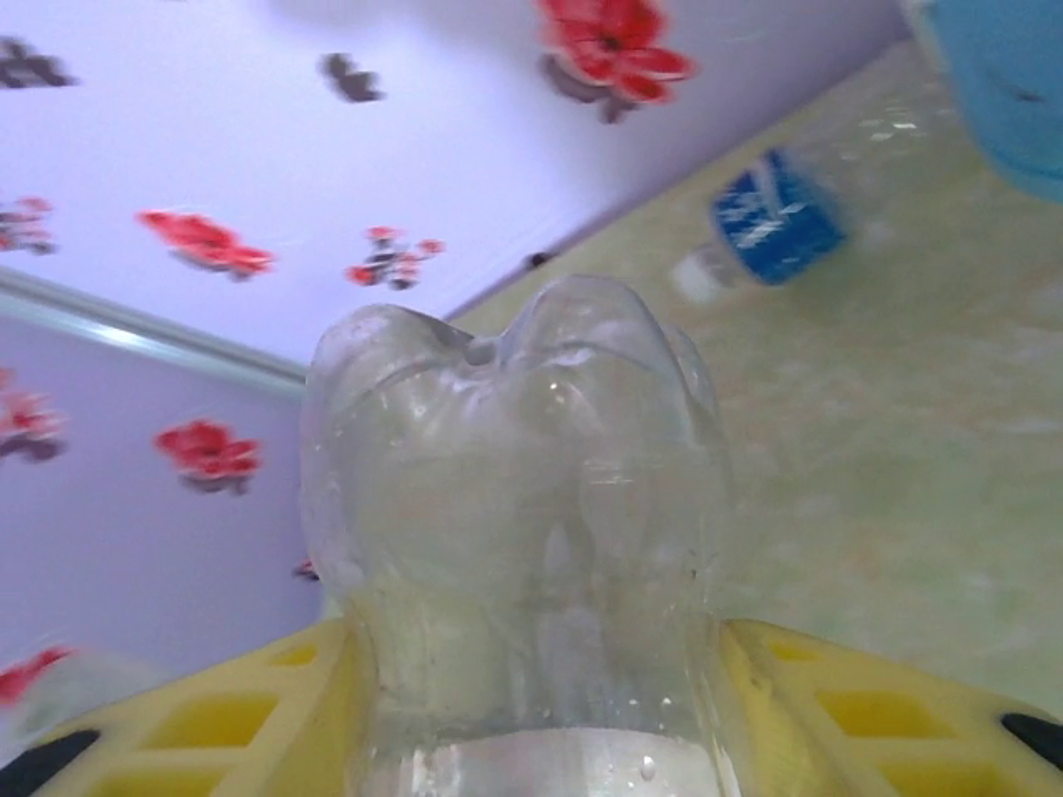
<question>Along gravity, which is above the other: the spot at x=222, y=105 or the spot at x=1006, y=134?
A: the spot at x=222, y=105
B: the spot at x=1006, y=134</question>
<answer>A</answer>
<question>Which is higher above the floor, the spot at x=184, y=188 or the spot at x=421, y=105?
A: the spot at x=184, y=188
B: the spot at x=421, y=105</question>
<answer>A</answer>
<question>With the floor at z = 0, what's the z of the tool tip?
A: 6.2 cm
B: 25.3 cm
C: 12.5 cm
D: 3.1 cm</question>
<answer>B</answer>
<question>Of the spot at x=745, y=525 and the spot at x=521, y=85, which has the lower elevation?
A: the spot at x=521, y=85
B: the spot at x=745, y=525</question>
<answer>B</answer>
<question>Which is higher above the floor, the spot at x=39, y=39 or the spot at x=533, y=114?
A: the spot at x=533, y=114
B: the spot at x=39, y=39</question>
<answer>B</answer>
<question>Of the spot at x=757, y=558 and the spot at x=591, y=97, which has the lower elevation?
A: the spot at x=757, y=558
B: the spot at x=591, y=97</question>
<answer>A</answer>
